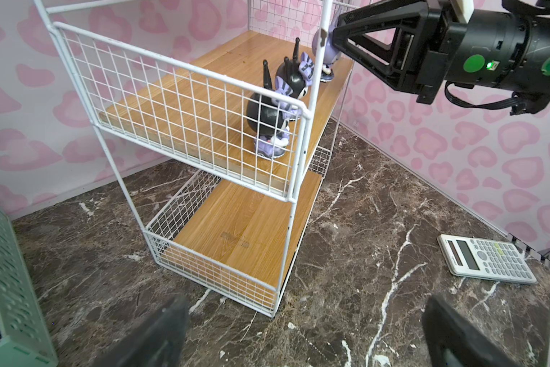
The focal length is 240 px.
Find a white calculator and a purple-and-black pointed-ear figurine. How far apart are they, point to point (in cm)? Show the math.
White calculator: pixel (480, 258), depth: about 47.3 cm
Purple-and-black pointed-ear figurine: pixel (331, 54), depth: about 25.1 cm
Gap in the image plane: about 41.9 cm
Depth gap = 47.3 - 25.1 = 22.2 cm
Distance = sqrt(gap in the image plane^2 + depth gap^2) = sqrt(41.9^2 + 22.2^2) = 47.4 cm
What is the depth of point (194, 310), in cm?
34.0
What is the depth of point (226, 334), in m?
0.328
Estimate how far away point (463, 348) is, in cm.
7.3
